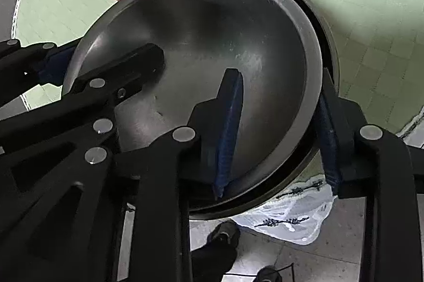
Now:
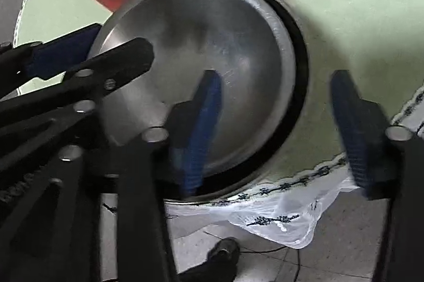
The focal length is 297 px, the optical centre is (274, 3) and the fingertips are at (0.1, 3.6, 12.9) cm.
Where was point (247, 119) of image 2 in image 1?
[268, 118]
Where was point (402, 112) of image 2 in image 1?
[421, 114]
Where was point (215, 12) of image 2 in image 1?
[229, 4]
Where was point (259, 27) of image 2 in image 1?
[279, 21]
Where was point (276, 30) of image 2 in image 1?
[298, 25]
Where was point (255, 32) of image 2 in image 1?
[273, 27]
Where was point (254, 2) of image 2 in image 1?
out of view
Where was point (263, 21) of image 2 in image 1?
[284, 14]
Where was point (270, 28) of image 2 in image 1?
[291, 22]
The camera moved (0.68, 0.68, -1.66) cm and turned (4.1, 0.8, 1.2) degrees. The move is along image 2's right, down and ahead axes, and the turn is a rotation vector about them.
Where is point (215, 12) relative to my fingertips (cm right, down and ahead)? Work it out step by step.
Same point in image 1: (229, 4)
Lens distortion: small
Corrected for the turn = (229, 4) rotated by (-4.1, -0.8, -1.2) degrees = (225, 26)
Disparity in y = 26 − 12 = 14 px
Pixels from centre = 26 − 3 = 23 px
Depth = (focal length × move down − pixels from centre × move ahead) / disparity = (297 × 0.68 − 23 × (-1.66)) / 14 = (201.96 − (-38.18)) / 14 = 240.14 / 14 = 17.2 cm
Right of the camera = (x − centre x) × depth / focal length = (215 − 274) × 17.2 / 297 = -3.4 cm
Down from the camera = (y − centre y) × depth / focal length = (12 − 3) × 17.2 / 297 = 0.5 cm
Offset = (right, down, depth) − fingertips = (-3.4, 0.5, 17.2) − (0.1, 3.6, 12.9) = (-3.5, -3.1, 4.3) cm
Between the fingers? no
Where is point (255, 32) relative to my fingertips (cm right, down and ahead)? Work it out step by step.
Same point in image 1: (273, 27)
Lens distortion: small
Corrected for the turn = (273, 27) rotated by (-4.1, -0.8, -1.2) degrees = (270, 49)
Disparity in y = 49 − 32 = 17 px
Pixels from centre = 49 − 3 = 46 px
Depth = (focal length × move down − pixels from centre × move ahead) / disparity = (297 × 0.68 − 46 × (-1.66)) / 17 = (201.96 − (-76.36)) / 17 = 278.32 / 17 = 16.4 cm
Right of the camera = (x − centre x) × depth / focal length = (255 − 274) × 16.4 / 297 = -1.0 cm
Down from the camera = (y − centre y) × depth / focal length = (32 − 3) × 16.4 / 297 = 1.6 cm
Offset = (right, down, depth) − fingertips = (-1.0, 1.6, 16.4) − (0.1, 3.6, 12.9) = (-1.1, -2.0, 3.5) cm
Between the fingers? no
